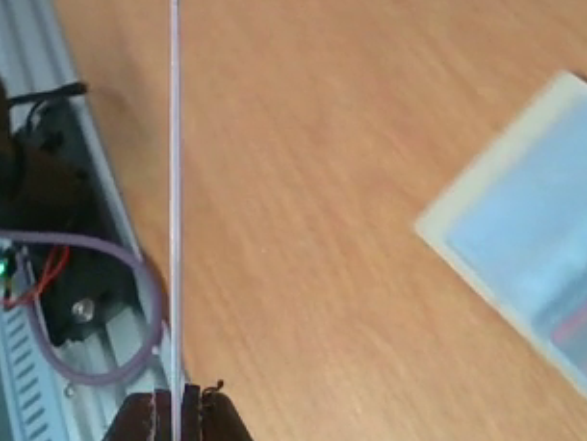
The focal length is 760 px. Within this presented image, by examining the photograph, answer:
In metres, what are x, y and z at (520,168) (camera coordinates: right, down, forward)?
(0.105, -0.025, 0.377)

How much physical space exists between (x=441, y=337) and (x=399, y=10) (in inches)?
7.55

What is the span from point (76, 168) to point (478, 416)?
31.0cm

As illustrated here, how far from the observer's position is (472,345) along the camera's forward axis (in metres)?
0.364

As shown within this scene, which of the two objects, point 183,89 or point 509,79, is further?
point 183,89

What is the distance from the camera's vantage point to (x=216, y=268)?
1.474 ft

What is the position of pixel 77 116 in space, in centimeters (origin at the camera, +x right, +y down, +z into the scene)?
(-16.3, -7.8, 55.4)

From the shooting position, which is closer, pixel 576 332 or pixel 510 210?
pixel 576 332

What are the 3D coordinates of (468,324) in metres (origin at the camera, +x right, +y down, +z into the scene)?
(0.078, 0.047, 0.367)

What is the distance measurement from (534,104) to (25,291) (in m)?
0.320

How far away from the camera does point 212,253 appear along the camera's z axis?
45.5 centimetres

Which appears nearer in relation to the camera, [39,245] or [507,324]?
[507,324]

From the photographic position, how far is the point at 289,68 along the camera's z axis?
0.474m

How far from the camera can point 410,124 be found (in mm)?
418

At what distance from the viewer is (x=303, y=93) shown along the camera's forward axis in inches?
18.19

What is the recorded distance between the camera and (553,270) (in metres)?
0.354

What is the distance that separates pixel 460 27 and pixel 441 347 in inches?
6.80

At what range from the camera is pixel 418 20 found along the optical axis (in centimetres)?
43.8

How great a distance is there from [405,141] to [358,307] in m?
0.092

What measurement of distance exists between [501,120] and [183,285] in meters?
0.201

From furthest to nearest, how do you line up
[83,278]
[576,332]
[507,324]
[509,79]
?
[83,278] → [509,79] → [507,324] → [576,332]

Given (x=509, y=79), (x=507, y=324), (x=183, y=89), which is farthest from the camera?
(x=183, y=89)

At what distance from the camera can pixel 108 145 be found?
0.535m
